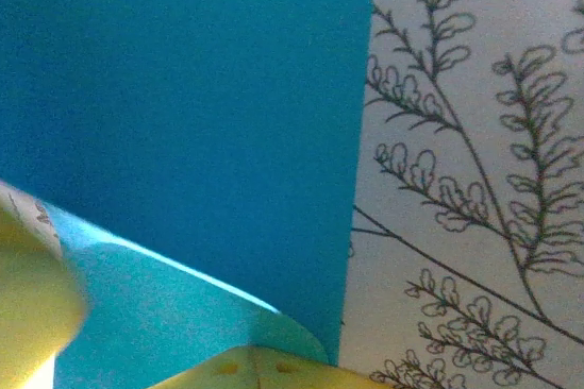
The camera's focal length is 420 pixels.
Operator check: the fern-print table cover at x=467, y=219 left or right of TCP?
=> right
